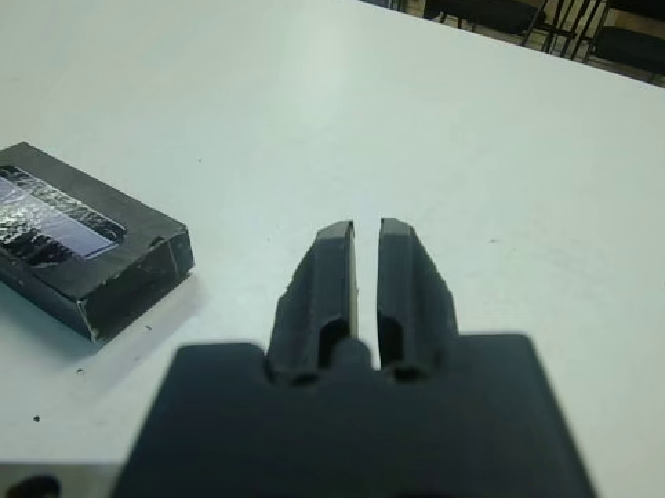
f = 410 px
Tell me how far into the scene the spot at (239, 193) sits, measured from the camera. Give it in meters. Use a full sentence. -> The spot at (239, 193) is at a depth of 0.260 m.
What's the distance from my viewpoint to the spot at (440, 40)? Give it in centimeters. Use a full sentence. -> The spot at (440, 40) sits 51.3 cm from the camera.
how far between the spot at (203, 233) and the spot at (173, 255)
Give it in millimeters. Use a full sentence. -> The distance separating the spot at (203, 233) and the spot at (173, 255) is roughly 40 mm.
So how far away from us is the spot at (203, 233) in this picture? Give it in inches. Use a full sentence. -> Measured from the camera, the spot at (203, 233) is 9.1 in away.
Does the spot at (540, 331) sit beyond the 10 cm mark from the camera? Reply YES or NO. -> YES
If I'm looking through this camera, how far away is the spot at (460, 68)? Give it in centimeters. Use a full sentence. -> In this image, the depth of the spot at (460, 68) is roughly 45.0 cm.
